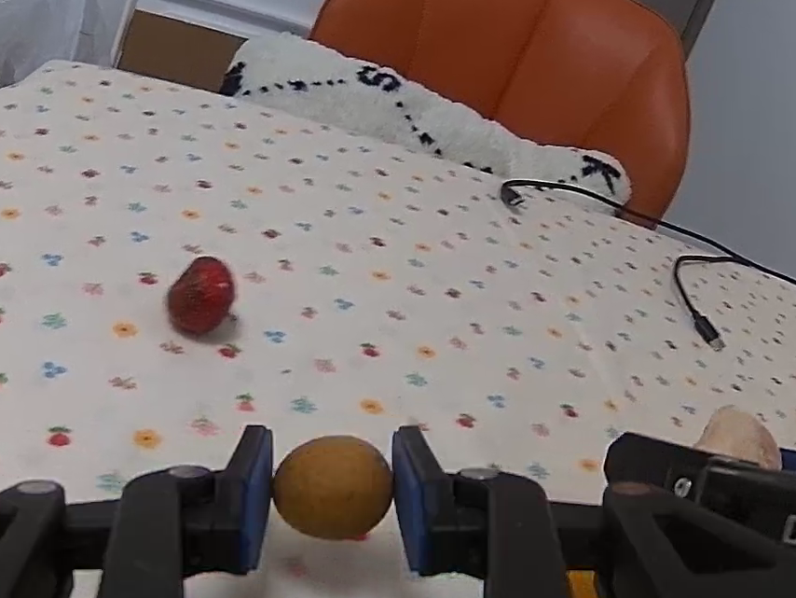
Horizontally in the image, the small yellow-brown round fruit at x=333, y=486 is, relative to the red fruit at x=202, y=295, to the right.
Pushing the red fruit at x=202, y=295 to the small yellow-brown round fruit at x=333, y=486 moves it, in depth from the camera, closer
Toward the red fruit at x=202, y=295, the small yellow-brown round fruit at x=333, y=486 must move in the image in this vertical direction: up.
